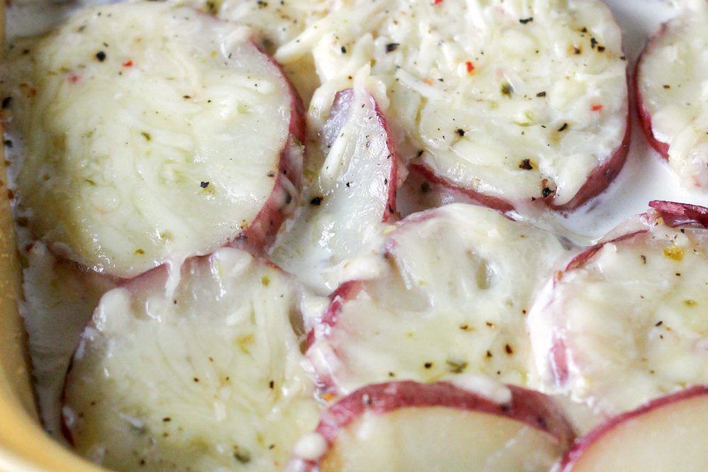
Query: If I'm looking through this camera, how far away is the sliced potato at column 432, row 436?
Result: Approx. 31.6 centimeters
